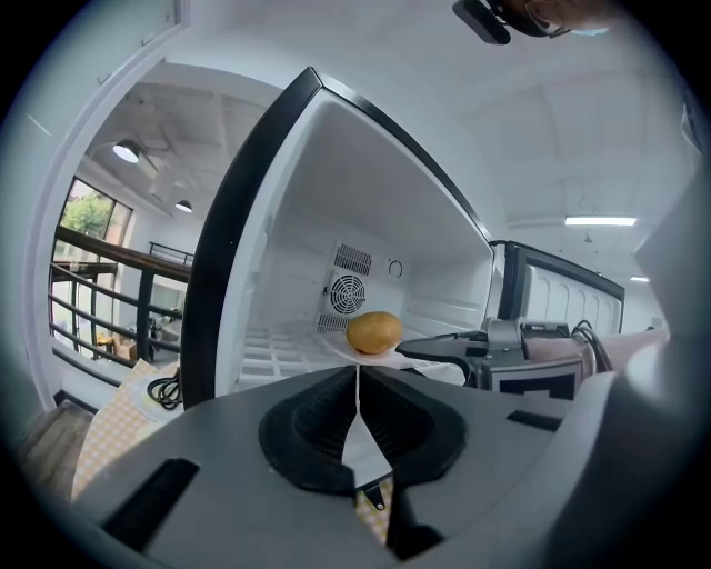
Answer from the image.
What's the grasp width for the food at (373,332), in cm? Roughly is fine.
That'd be about 8cm.
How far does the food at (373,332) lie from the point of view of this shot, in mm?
225mm, roughly.
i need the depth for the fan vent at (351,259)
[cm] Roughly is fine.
The fan vent at (351,259) sits about 35cm away.
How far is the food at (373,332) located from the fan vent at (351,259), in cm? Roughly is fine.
Somewhere around 18cm.
